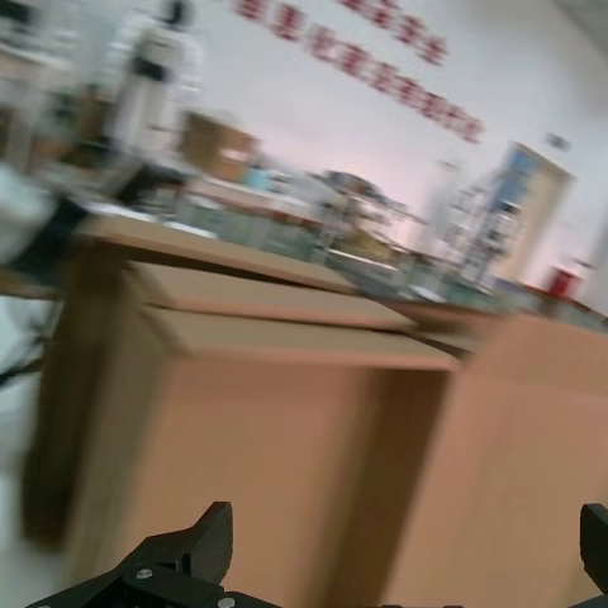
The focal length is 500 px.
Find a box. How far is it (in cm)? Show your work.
Position in the image: (217, 148)
Edge pixels: (184, 135), (249, 161)
Size in pixels = sqrt((249 - 184)^2 + (161 - 135)^2) = 70 px
Physical size ≈ 39.9 cm
Depth = focal length * physical size / size in pixels = 500 * 39.9 / 70 = 285.0 cm
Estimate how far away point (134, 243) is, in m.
0.320
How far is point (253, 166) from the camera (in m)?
2.903
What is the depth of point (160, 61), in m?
3.552
